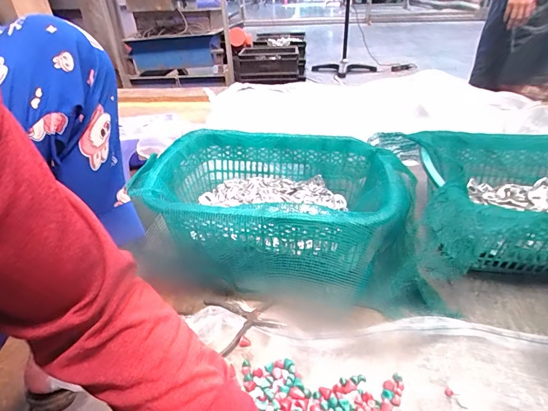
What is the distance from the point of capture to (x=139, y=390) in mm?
251

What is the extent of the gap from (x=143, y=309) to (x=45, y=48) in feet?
0.878

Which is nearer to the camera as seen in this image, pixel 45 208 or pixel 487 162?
pixel 45 208

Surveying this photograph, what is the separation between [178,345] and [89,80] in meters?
0.279

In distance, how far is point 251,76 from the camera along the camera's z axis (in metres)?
2.197

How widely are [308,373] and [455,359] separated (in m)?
0.214

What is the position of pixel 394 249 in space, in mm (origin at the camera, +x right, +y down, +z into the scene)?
(222, 82, 626)

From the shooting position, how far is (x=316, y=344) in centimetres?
50.6

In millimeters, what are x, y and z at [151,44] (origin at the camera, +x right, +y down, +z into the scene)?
(-853, -1123, 2376)

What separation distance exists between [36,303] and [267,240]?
41.5 cm

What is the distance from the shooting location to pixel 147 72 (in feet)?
8.019

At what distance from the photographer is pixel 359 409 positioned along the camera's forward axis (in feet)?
1.442

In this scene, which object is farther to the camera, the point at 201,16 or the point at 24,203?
the point at 201,16

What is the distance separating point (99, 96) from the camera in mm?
363

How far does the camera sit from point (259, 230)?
58.3 centimetres

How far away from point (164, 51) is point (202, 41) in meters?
0.323

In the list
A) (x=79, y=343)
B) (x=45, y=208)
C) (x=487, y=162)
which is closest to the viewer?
(x=45, y=208)

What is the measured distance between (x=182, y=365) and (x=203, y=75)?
7.818ft

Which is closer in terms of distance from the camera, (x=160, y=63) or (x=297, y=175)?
(x=297, y=175)

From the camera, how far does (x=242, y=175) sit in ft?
2.797

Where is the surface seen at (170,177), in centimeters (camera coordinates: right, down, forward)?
(-20.9, -5.6, 68.7)

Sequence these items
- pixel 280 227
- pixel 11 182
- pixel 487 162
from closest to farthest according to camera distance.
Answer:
pixel 11 182 → pixel 280 227 → pixel 487 162

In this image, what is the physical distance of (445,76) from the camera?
147.9 centimetres
